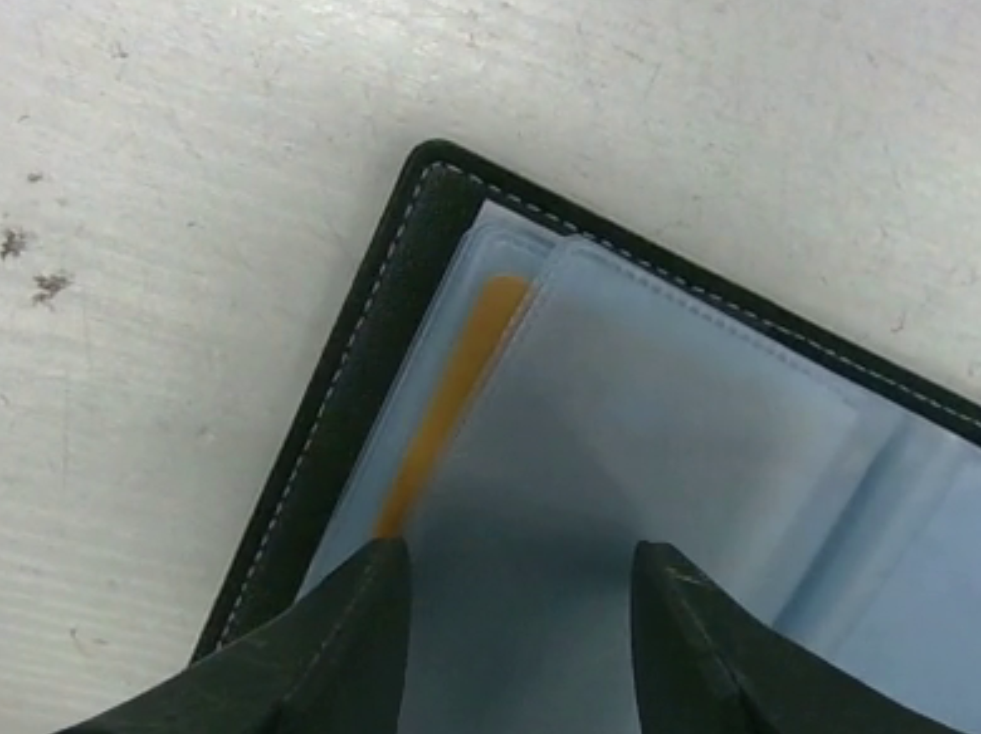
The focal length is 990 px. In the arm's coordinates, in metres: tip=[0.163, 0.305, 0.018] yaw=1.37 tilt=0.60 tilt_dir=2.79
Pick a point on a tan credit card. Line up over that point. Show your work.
Tan credit card: at (501, 297)
Spot straight below the gripper: (516, 549)
Offset right in the picture ≈ -0.003 m
Offset up in the picture ≈ 0.038 m
Picture right, in the arm's axes = (cos(yaw), sin(yaw)) = (cos(1.37), sin(1.37)) = (0.199, 0.980)
Picture up, in the arm's axes = (-sin(yaw), cos(yaw)) = (-0.980, 0.199)
Move = offset right × picture right + offset up × picture up = -0.003 × (0.199, 0.980) + 0.038 × (-0.980, 0.199) = (-0.038, 0.005) m
Target = tip + move = (0.163, 0.305) + (-0.038, 0.005) = (0.125, 0.310) m
Length of the move = √((-0.038)² + 0.005²) = 0.038 m
Lined up already (within 0.02 m)? 0.038 ≥ 0.02, so no
